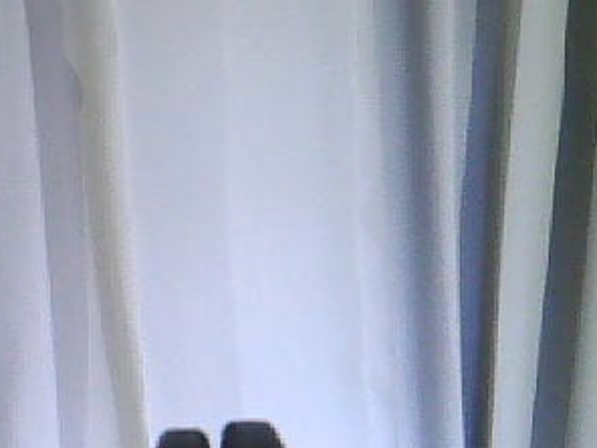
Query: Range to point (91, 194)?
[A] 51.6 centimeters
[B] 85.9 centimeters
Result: [B]
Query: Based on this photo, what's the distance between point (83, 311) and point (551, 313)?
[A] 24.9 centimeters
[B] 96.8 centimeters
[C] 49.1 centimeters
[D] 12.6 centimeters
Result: [C]
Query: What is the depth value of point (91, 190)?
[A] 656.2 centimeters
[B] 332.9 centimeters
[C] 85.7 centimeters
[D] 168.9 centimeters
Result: [C]
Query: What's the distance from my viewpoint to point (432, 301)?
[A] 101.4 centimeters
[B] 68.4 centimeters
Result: [A]
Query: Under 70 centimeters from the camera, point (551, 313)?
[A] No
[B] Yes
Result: [A]
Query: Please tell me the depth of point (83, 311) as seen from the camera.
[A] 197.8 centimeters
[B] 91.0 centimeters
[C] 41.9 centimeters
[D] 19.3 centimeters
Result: [B]
